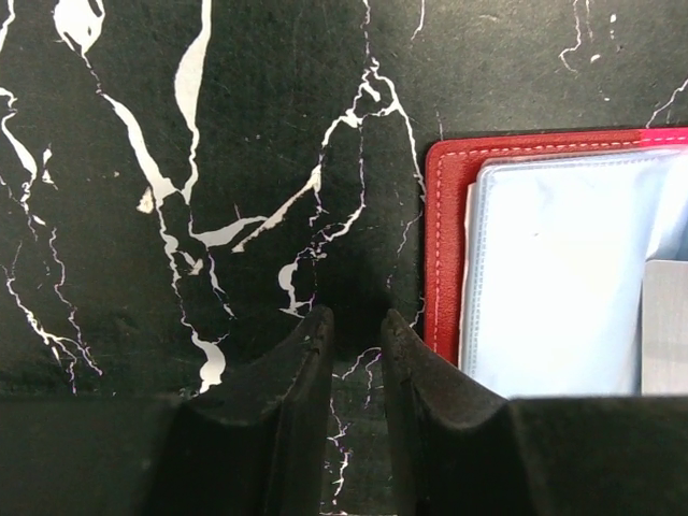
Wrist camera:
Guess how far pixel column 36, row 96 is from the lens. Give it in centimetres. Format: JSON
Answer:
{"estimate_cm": 11.9}
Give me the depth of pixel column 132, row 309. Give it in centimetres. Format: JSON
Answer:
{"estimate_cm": 14.9}
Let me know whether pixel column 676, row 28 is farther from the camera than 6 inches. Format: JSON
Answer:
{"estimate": false}
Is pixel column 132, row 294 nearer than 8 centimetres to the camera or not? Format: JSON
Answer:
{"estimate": false}
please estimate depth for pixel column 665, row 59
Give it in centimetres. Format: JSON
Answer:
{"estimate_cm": 11.4}
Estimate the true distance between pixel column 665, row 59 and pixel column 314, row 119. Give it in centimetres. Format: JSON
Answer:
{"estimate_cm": 9.1}
